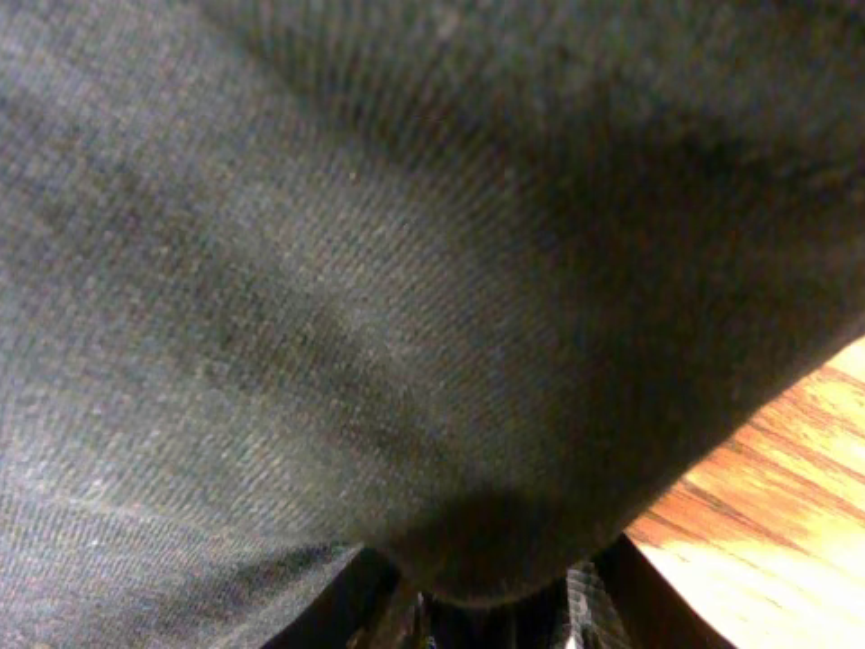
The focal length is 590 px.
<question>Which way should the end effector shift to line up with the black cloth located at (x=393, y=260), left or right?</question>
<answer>Left</answer>
